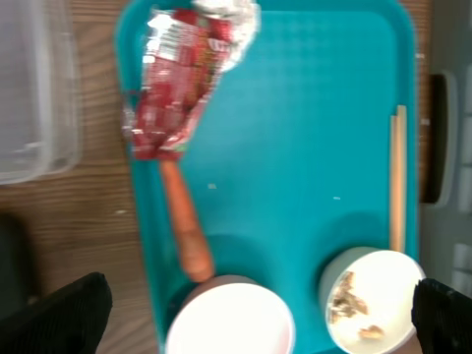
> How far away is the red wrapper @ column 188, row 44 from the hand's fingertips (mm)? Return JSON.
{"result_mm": 237}
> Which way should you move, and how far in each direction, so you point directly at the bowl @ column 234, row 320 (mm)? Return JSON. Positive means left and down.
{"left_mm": 27, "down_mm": 190}
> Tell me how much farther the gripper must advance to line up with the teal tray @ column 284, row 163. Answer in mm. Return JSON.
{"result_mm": 241}
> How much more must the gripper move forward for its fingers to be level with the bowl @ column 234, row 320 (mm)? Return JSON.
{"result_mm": 148}
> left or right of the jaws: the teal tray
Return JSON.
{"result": "right"}
